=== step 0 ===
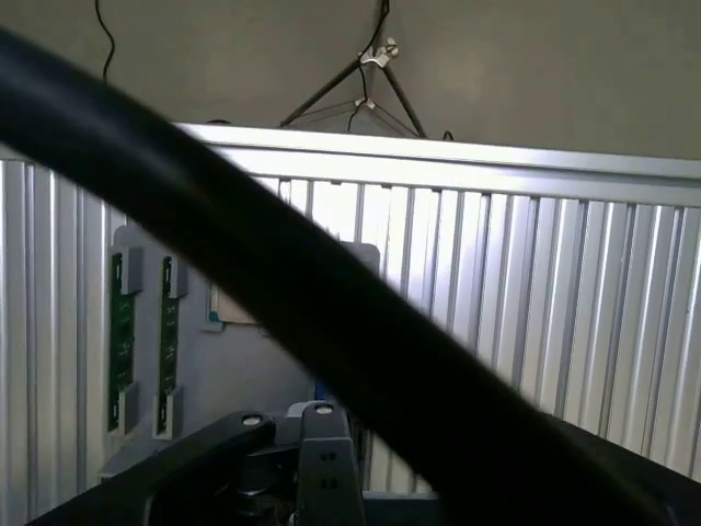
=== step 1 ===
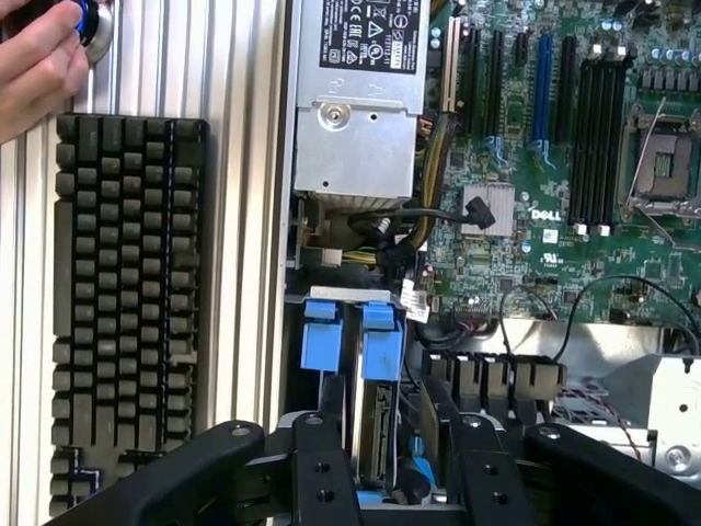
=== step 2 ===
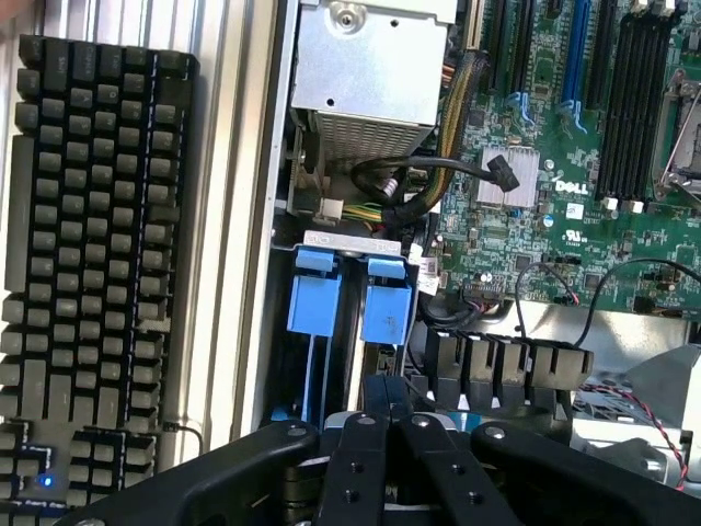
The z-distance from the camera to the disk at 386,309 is 19.8 cm.
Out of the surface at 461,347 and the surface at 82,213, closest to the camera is the surface at 461,347.
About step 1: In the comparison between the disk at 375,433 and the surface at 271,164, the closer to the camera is the disk at 375,433.
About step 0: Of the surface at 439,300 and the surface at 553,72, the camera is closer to the surface at 439,300.
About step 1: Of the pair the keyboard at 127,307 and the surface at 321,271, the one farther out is the keyboard at 127,307.
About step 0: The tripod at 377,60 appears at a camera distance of 77.6 cm.
